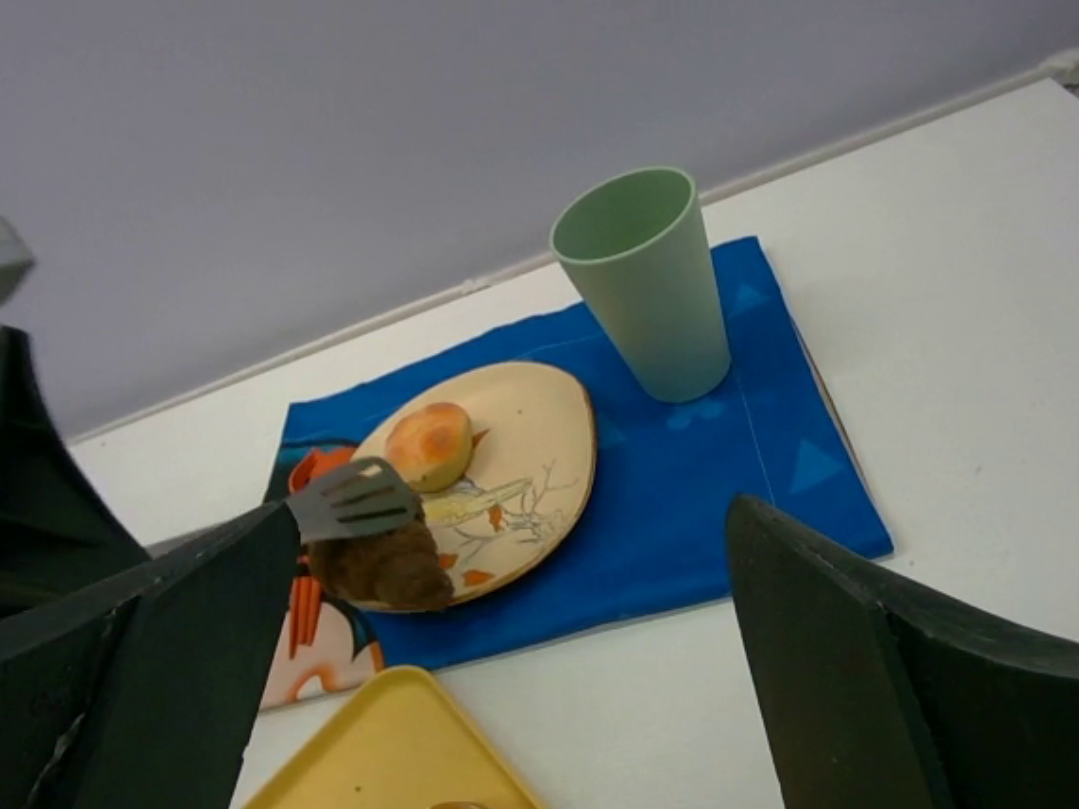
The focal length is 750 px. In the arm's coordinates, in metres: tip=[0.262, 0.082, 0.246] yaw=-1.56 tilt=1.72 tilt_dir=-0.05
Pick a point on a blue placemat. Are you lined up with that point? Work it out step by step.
Blue placemat: at (681, 515)
Spot straight below the gripper: below the image
Gap right in the image ~ -0.008 m
Gap up in the image ~ 0.179 m
Image right, in the arm's axes = (cos(yaw), sin(yaw)) = (cos(-1.56), sin(-1.56)) = (0.011, -1.000)
Image up, in the arm's axes = (-sin(yaw), cos(yaw)) = (1.000, 0.011)
Move = gap right * image right + gap up * image up = -0.008 * (0.011, -1.000) + 0.179 * (1.000, 0.011) = (0.179, 0.010) m
Goal = tip + move = (0.262, 0.082) + (0.179, 0.010) = (0.441, 0.092) m
Distance to move = sqrt(0.179**2 + 0.010**2) = 0.179 m
Lined up (within 0.02 m)? 0.179 >= 0.02, so no
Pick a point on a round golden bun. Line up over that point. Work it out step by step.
Round golden bun: at (433, 441)
Spot straight below the gripper: below the image
Gap right in the image ~ -0.149 m
Gap up in the image ~ 0.263 m
Image right, in the arm's axes = (cos(yaw), sin(yaw)) = (cos(-1.56), sin(-1.56)) = (0.011, -1.000)
Image up, in the arm's axes = (-sin(yaw), cos(yaw)) = (1.000, 0.011)
Move = gap right * image right + gap up * image up = -0.149 * (0.011, -1.000) + 0.263 * (1.000, 0.011) = (0.261, 0.152) m
Goal = tip + move = (0.262, 0.082) + (0.261, 0.152) = (0.523, 0.234) m
Distance to move = sqrt(0.261**2 + 0.152**2) = 0.302 m
Lined up before moving (within 0.02 m)? 0.302 >= 0.02, so no
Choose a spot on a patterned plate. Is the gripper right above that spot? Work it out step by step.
Patterned plate: at (531, 456)
Spot straight below the gripper: below the image
Gap right in the image ~ -0.094 m
Gap up in the image ~ 0.254 m
Image right, in the arm's axes = (cos(yaw), sin(yaw)) = (cos(-1.56), sin(-1.56)) = (0.011, -1.000)
Image up, in the arm's axes = (-sin(yaw), cos(yaw)) = (1.000, 0.011)
Move = gap right * image right + gap up * image up = -0.094 * (0.011, -1.000) + 0.254 * (1.000, 0.011) = (0.253, 0.097) m
Goal = tip + move = (0.262, 0.082) + (0.253, 0.097) = (0.515, 0.179) m
Distance to move = sqrt(0.253**2 + 0.097**2) = 0.271 m
Lined up (within 0.02 m)? 0.271 >= 0.02, so no
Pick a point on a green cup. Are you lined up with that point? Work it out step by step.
Green cup: at (650, 284)
Spot straight below the gripper: below the image
Gap right in the image ~ 0.020 m
Gap up in the image ~ 0.251 m
Image right, in the arm's axes = (cos(yaw), sin(yaw)) = (cos(-1.56), sin(-1.56)) = (0.011, -1.000)
Image up, in the arm's axes = (-sin(yaw), cos(yaw)) = (1.000, 0.011)
Move = gap right * image right + gap up * image up = 0.020 * (0.011, -1.000) + 0.251 * (1.000, 0.011) = (0.251, -0.017) m
Goal = tip + move = (0.262, 0.082) + (0.251, -0.017) = (0.513, 0.065) m
Distance to move = sqrt(0.251**2 + (-0.017)**2) = 0.252 m
Lined up (within 0.02 m)? 0.252 >= 0.02, so no
